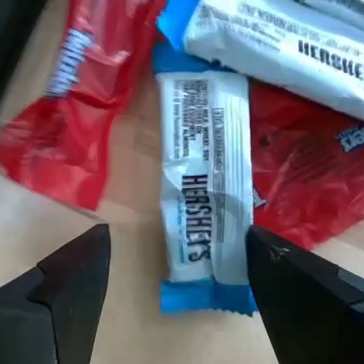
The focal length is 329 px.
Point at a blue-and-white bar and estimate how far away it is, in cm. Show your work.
Position in the image: (204, 192)
Endpoints: (200, 59), (209, 308)
Span in pixels = √((209 − 200)² + (308 − 59)²) = 249 px
Actual span ≈ 8.2 cm
Distance from the camera = focal length × actual span ÷ span in pixels = 329 × 8.2 ÷ 249 = 10.8 cm
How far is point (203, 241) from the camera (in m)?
0.105
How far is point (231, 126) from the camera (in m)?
0.105
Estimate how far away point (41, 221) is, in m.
0.121
